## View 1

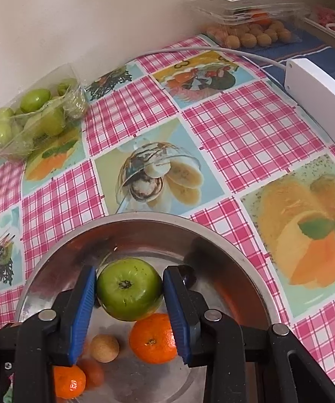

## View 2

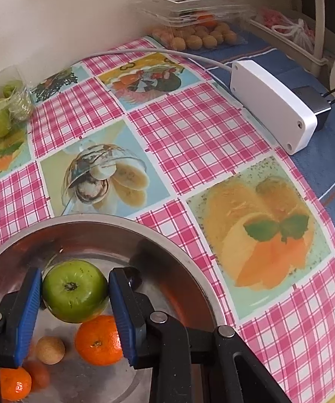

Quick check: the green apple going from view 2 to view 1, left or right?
right

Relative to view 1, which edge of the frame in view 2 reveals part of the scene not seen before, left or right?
right

